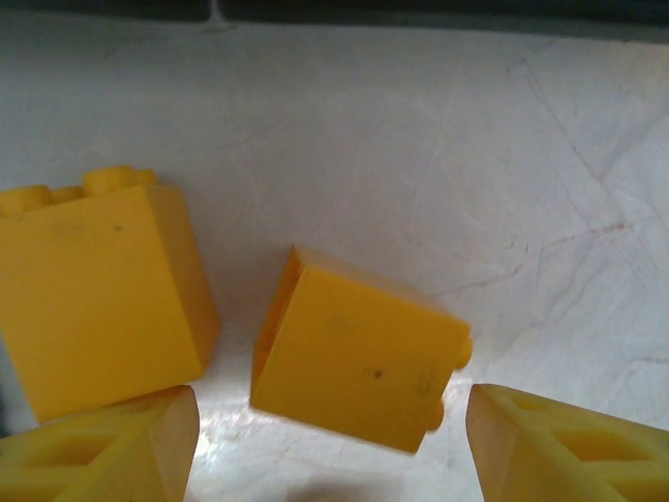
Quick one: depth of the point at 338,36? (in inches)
Approx. 4.1 in.
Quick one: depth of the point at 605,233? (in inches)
Approx. 4.8 in.
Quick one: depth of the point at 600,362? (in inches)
Approx. 5.1 in.
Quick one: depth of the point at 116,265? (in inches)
Approx. 2.8 in.
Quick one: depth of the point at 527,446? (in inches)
Approx. 2.6 in.
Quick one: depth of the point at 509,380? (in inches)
Approx. 4.9 in.
